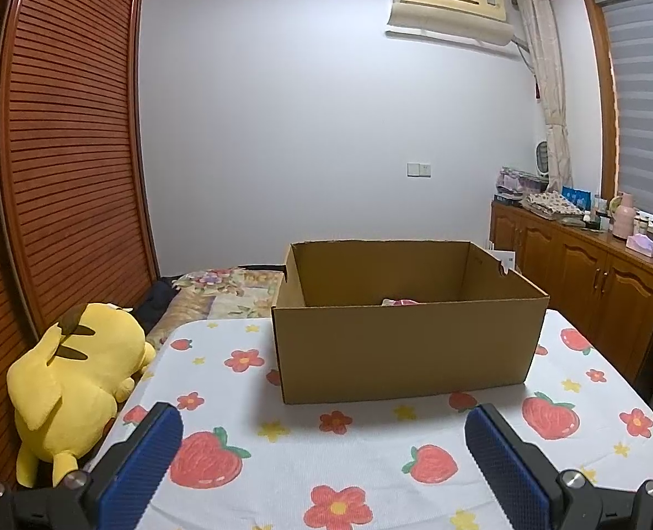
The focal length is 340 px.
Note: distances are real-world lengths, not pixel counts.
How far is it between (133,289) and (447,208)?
202.6cm

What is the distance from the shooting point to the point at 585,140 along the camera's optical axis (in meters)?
1.590

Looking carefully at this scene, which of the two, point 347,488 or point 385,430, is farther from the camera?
point 385,430

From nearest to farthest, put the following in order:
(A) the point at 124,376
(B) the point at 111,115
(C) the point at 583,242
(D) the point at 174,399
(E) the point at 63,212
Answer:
(D) the point at 174,399 → (A) the point at 124,376 → (E) the point at 63,212 → (B) the point at 111,115 → (C) the point at 583,242

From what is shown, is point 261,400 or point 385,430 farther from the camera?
point 261,400

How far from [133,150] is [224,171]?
104.0 cm

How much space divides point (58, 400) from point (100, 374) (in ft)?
0.366

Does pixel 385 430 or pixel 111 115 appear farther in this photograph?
pixel 111 115

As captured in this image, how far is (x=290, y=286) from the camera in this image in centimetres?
43.7

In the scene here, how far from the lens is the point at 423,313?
1.032ft

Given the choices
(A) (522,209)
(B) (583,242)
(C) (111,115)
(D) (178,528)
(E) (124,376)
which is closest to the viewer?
(D) (178,528)

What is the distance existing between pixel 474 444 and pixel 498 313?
0.851ft

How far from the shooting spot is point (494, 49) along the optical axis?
1.908m

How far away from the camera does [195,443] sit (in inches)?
11.40

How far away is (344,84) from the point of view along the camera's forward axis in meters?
1.983

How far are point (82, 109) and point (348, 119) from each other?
1646 millimetres

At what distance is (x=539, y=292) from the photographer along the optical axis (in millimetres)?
337

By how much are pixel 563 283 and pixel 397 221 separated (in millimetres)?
1181

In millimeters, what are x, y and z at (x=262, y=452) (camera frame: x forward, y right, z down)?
(285, -62, 178)

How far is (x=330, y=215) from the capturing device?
2.266 meters

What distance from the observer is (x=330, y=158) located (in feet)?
7.028

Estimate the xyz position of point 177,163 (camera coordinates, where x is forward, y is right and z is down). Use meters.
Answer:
(2.069, -0.992, -0.708)

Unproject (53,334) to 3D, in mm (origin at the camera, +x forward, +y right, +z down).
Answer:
(534, -580, 125)
